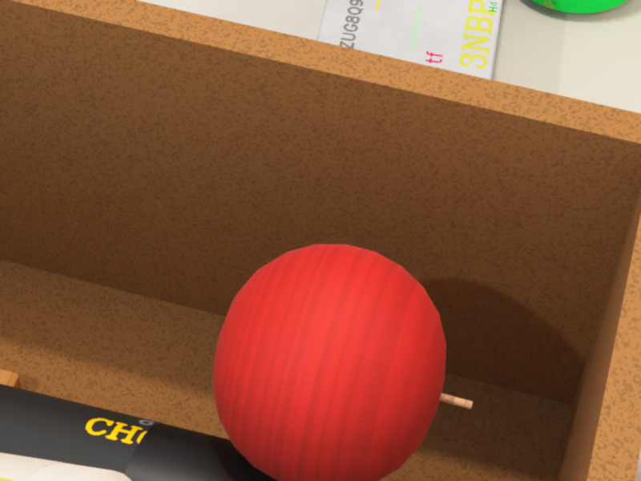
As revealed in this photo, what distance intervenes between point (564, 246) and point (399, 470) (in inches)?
4.82

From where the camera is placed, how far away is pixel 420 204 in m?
0.534

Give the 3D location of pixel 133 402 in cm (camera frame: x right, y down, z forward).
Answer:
(-7.6, 6.6, 60.9)

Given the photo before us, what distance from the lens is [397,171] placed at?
523mm

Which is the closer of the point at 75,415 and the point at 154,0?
the point at 75,415

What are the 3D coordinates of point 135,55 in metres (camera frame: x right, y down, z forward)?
(-0.064, -0.063, 0.513)

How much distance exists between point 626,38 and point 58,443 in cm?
39.1

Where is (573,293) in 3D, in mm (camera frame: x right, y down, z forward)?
(93, 20, 551)

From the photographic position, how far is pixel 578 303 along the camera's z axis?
555mm

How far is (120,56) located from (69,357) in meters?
0.157

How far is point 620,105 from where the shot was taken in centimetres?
71.1

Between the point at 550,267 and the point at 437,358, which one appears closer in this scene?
the point at 437,358

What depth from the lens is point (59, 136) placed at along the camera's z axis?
0.563 metres

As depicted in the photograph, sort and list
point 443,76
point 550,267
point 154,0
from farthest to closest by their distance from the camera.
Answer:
point 154,0 > point 550,267 > point 443,76

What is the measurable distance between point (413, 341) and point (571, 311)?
0.134 m

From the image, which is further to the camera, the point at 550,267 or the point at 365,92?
the point at 550,267

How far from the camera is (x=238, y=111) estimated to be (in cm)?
52.1

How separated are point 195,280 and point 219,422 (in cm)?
5.9

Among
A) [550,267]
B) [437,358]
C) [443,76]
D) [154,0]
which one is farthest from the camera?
[154,0]

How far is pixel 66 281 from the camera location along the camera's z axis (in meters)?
0.642

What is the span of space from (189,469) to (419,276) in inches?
5.73

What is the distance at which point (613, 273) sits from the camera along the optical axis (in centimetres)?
53.5

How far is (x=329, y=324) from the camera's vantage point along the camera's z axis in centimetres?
43.6
